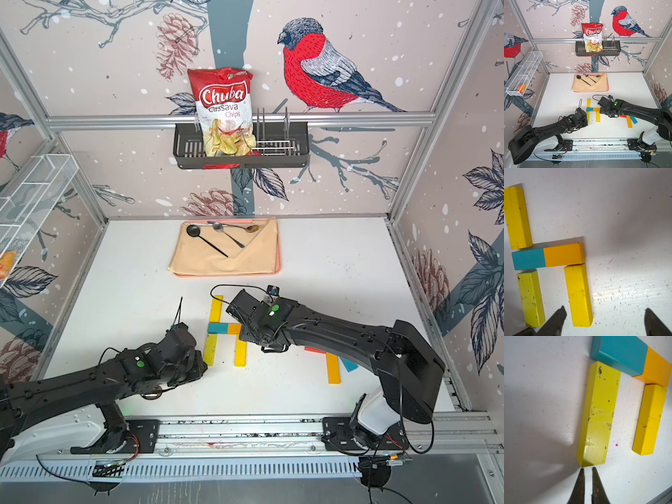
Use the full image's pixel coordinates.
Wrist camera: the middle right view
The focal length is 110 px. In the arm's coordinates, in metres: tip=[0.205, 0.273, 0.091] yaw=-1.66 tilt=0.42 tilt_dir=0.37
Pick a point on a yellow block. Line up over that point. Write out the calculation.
Yellow block: pixel (579, 294)
Going straight down, the gripper lands at: (612, 280)
Error right in the image ≈ -0.047 m
Error up in the image ≈ -0.019 m
Image right, in the arm's axes = (cos(yaw), sin(yaw)) = (cos(-1.66), sin(-1.66)) = (-0.089, -0.996)
Image up, in the arm's axes = (-sin(yaw), cos(yaw)) = (0.996, -0.089)
Move = error right × image right + error up × image up = -0.047 × (-0.089, -0.996) + (-0.019) × (0.996, -0.089) = (-0.015, 0.049) m
New position = tip + move = (0.205, 0.273) + (-0.015, 0.049) = (0.190, 0.322) m
Length of the move = √((-0.015)² + 0.049²) = 0.051 m
Lined up already (within 0.02 m)? 0.051 ≥ 0.02, so no
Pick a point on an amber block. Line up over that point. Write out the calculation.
Amber block: pixel (564, 254)
Going straight down, the gripper lands at: (612, 280)
Error right in the image ≈ -0.071 m
Error up in the image ≈ 0.037 m
Image right, in the arm's axes = (cos(yaw), sin(yaw)) = (cos(-1.66), sin(-1.66)) = (-0.089, -0.996)
Image up, in the arm's axes = (-sin(yaw), cos(yaw)) = (0.996, -0.089)
Move = error right × image right + error up × image up = -0.071 × (-0.089, -0.996) + 0.037 × (0.996, -0.089) = (0.043, 0.067) m
New position = tip + move = (0.205, 0.273) + (0.043, 0.067) = (0.248, 0.340) m
Length of the move = √(0.043² + 0.067²) = 0.080 m
Lined up already (within 0.02 m)? 0.080 ≥ 0.02, so no
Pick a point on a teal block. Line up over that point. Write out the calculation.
Teal block: pixel (529, 259)
Going straight down, the gripper lands at: (612, 280)
Error right in the image ≈ -0.131 m
Error up in the image ≈ 0.028 m
Image right, in the arm's axes = (cos(yaw), sin(yaw)) = (cos(-1.66), sin(-1.66)) = (-0.089, -0.996)
Image up, in the arm's axes = (-sin(yaw), cos(yaw)) = (0.996, -0.089)
Move = error right × image right + error up × image up = -0.131 × (-0.089, -0.996) + 0.028 × (0.996, -0.089) = (0.040, 0.128) m
New position = tip + move = (0.205, 0.273) + (0.040, 0.128) = (0.245, 0.401) m
Length of the move = √(0.040² + 0.128²) = 0.134 m
Lined up already (within 0.02 m)? 0.134 ≥ 0.02, so no
